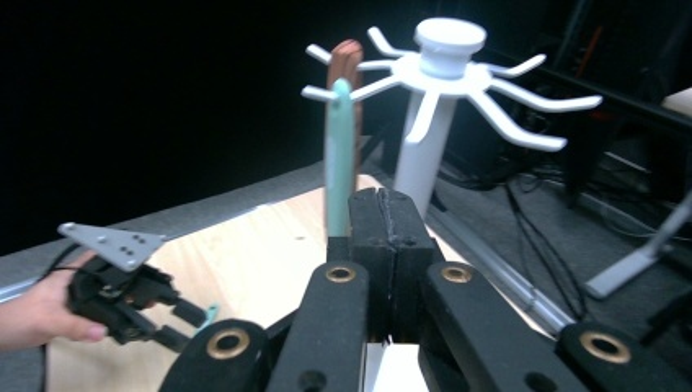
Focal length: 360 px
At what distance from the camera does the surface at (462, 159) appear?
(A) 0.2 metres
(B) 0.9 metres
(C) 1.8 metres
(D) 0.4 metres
C

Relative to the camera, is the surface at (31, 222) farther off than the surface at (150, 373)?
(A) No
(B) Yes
B

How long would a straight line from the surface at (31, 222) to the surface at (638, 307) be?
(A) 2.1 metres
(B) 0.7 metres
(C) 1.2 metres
A

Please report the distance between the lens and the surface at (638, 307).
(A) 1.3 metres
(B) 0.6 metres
A

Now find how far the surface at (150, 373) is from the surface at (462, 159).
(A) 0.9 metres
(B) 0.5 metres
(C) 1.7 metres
C

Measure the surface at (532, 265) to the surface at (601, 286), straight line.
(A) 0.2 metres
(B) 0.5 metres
A

